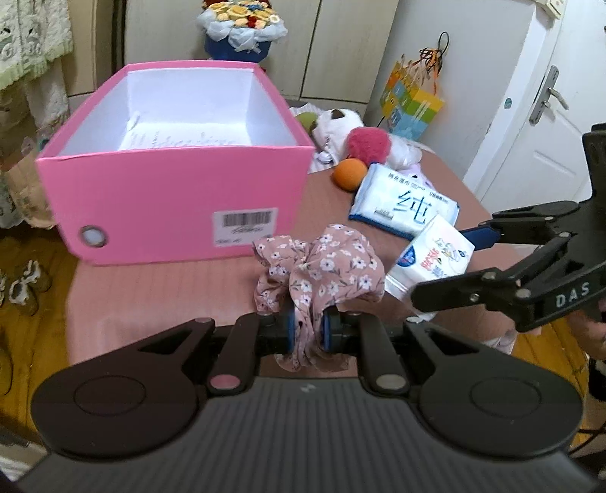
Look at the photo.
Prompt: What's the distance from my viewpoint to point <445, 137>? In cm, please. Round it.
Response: 81 cm

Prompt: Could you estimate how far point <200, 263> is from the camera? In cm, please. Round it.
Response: 23 cm

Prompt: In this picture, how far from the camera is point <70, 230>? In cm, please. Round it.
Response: 16 cm

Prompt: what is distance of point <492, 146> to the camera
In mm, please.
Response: 689 mm

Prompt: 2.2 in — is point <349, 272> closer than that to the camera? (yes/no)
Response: no

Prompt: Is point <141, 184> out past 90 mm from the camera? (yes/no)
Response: yes

